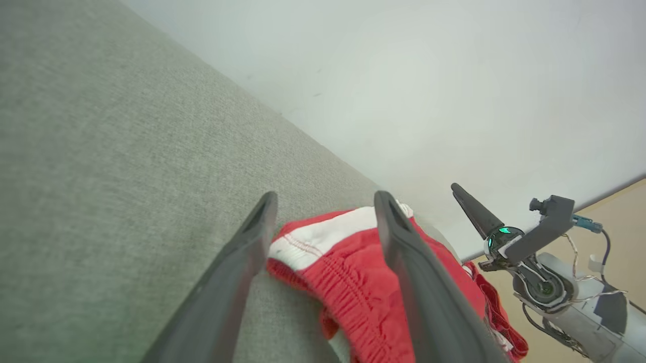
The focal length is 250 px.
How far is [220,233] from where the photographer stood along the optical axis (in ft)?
0.38

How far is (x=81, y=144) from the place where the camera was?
0.09 meters

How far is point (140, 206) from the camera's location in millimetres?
96

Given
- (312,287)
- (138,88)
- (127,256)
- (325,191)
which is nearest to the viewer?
(127,256)

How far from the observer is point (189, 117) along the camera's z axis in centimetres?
14.7

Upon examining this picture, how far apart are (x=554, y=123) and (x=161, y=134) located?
844mm

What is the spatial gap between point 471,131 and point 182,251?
0.66 m

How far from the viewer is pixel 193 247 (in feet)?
0.34

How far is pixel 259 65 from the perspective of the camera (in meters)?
0.40

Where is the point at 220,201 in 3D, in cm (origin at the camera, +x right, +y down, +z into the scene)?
(-5.2, 1.4, 12.7)

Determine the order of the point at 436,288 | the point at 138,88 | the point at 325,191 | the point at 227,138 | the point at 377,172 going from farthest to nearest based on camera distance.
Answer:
the point at 377,172, the point at 325,191, the point at 227,138, the point at 138,88, the point at 436,288

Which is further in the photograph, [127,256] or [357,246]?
[357,246]

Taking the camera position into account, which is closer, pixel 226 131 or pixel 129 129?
pixel 129 129

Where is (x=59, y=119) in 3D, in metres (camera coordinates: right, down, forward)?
(-0.102, -0.022, 0.091)

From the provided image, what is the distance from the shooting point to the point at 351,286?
115 millimetres

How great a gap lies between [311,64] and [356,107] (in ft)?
0.41

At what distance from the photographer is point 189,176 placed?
12.2 cm

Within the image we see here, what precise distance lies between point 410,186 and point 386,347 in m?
0.65

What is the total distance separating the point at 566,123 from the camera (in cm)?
61.2

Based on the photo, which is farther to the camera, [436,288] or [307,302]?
[307,302]

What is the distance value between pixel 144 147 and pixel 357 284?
118mm

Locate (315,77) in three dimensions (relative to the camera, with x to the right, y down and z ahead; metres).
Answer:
(-0.011, -0.171, 0.434)

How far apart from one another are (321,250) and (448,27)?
0.45 meters
